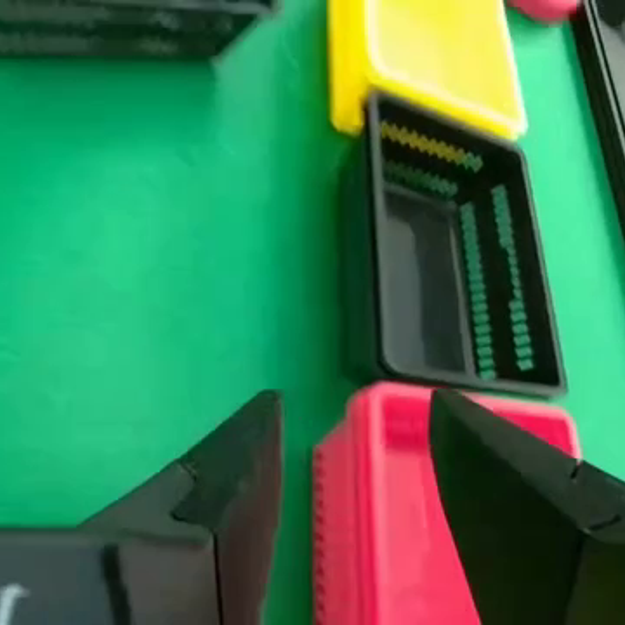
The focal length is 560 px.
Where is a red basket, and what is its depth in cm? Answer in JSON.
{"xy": [377, 566], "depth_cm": 18.9}
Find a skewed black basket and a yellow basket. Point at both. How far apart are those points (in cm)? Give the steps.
Skewed black basket: pixel (450, 327), depth ≈ 32.6 cm
Yellow basket: pixel (415, 49), depth ≈ 39.5 cm
Offset in the image plane ≈ 19.5 cm
Depth offset = 39.5 - 32.6 = 6.9 cm
Total distance = sqrt(offset in the image plane^2 + depth offset^2) = sqrt(19.5^2 + 6.9^2) = 20.7 cm
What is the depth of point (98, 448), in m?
0.22
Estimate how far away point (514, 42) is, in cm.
48.3
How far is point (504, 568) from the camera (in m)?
0.07
